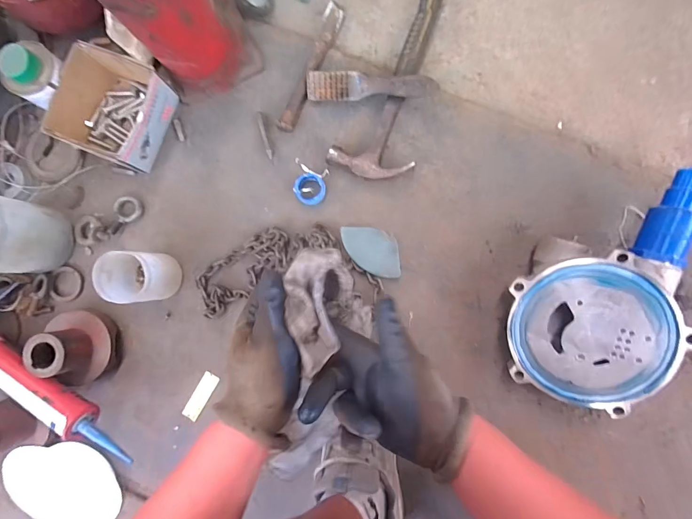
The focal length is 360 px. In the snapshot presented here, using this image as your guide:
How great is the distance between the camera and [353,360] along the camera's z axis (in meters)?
0.35

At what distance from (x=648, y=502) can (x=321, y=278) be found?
62.9 centimetres

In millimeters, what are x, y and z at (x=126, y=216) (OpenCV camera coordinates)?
(-371, -74, 616)

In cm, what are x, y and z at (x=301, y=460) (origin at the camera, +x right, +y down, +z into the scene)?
(-6.5, 29.1, 52.8)

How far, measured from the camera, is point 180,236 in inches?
24.60

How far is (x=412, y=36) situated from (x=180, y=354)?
0.64m

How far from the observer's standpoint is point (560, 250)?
497 millimetres

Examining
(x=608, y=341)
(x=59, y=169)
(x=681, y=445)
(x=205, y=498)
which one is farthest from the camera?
(x=59, y=169)

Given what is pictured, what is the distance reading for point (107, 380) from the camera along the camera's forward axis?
1.989 ft

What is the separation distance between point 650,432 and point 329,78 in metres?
0.73

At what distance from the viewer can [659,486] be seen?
0.55 meters

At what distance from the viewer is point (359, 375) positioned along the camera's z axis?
1.146 feet

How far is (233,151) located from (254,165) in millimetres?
43

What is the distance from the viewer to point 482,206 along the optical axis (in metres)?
0.57

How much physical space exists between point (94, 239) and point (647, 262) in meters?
0.83

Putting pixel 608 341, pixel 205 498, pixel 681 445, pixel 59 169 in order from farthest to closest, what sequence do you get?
1. pixel 59 169
2. pixel 681 445
3. pixel 608 341
4. pixel 205 498

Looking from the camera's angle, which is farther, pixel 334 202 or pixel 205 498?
pixel 334 202

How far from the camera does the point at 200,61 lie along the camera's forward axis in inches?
21.04

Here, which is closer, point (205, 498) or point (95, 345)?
point (205, 498)

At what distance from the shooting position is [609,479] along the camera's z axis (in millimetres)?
546

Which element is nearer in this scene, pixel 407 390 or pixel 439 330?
pixel 407 390

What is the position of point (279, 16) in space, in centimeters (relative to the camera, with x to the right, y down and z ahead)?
(-11.5, -41.8, 62.6)

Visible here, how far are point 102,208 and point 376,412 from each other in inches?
22.85
